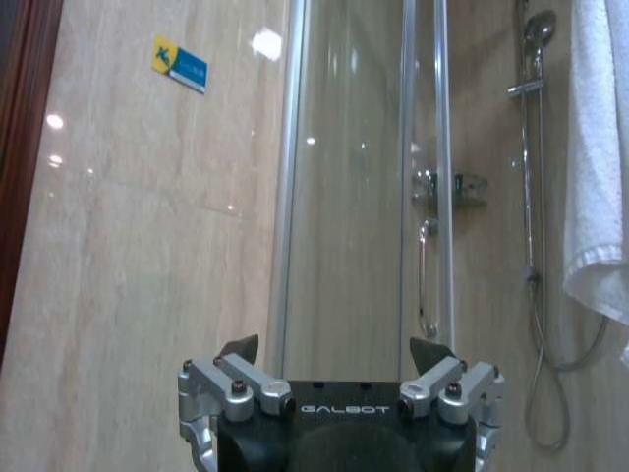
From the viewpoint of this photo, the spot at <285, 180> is 33.5 in away.
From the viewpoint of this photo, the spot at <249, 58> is 32.9 in away.
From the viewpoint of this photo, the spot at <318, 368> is 27.9 in away.
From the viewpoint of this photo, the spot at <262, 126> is 33.2 in away.
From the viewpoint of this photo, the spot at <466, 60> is 54.8 in away.
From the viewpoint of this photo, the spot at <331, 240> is 29.5 in away.
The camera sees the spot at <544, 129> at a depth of 44.0 in.
